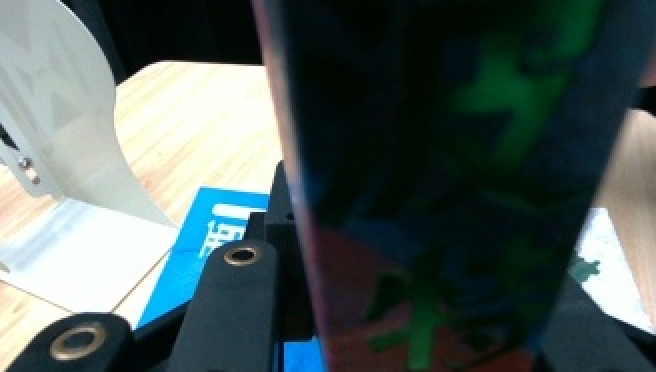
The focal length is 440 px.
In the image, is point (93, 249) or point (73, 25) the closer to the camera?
point (73, 25)

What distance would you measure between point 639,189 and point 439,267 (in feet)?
1.09

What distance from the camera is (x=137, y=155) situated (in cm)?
41.6

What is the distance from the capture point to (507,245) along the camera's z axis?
42 millimetres

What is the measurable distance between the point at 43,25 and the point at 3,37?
0.151 ft

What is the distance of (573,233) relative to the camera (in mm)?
42

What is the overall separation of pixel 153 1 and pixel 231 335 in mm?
1447

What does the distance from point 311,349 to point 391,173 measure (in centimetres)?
18.2

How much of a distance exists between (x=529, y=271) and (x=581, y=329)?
0.02m

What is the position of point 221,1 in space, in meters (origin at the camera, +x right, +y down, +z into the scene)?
(-0.297, -0.512, 1.216)

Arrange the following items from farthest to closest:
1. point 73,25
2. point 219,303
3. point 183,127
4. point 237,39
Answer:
1. point 237,39
2. point 183,127
3. point 73,25
4. point 219,303

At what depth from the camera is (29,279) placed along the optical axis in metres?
0.30

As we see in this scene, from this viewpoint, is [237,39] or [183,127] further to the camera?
[237,39]

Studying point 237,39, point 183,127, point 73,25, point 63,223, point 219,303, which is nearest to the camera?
point 219,303

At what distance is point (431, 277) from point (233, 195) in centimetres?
24.0

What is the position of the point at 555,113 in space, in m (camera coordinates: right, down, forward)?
(0.018, -0.006, 0.034)

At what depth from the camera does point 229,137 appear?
424 mm

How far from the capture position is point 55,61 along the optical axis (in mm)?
259

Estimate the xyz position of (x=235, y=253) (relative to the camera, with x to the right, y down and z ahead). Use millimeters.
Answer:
(-17, 12, 77)

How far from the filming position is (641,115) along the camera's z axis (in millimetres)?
370

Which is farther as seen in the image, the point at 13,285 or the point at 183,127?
the point at 183,127

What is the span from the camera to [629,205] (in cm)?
29.1

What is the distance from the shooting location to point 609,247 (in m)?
0.22
